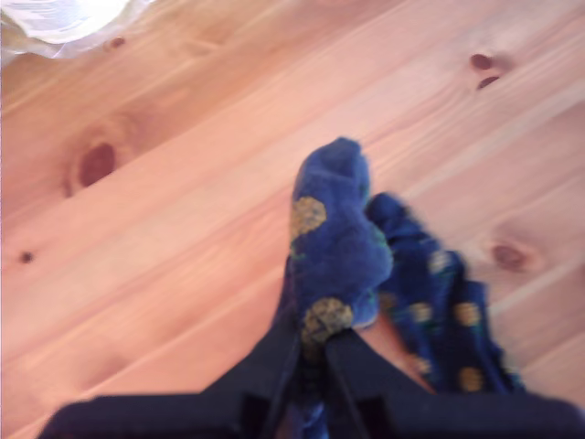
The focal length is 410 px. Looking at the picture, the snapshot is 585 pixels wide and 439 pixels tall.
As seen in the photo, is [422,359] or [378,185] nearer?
[422,359]

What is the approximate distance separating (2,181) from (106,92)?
111 millimetres

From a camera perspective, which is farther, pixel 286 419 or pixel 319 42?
pixel 319 42

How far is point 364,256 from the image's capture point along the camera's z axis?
0.118 metres

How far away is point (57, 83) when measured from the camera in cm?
34.5

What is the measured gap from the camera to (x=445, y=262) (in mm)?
281

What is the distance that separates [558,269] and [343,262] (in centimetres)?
24.9

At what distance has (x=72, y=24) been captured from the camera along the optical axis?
32.0 centimetres

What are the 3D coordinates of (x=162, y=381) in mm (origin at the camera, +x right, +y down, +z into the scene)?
(-101, 116, 306)

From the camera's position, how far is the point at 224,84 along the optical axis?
334mm

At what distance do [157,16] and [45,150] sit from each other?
0.144 metres

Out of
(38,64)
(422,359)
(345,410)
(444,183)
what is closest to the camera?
(345,410)

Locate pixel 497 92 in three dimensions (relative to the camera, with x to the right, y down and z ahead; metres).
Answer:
(0.151, -0.100, 0.316)

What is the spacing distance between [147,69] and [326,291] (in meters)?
0.300

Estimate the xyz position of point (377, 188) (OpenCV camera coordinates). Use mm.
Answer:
(60, -27, 313)

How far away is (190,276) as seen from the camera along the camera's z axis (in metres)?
0.315

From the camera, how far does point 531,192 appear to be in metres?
0.304

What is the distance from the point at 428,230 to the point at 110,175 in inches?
9.89

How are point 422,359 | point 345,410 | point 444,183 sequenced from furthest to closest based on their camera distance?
point 444,183
point 422,359
point 345,410

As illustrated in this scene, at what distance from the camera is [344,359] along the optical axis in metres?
0.092

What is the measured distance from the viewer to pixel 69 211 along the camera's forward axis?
0.330m

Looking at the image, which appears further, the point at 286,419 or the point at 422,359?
the point at 422,359

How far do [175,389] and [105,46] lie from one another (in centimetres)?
28.2
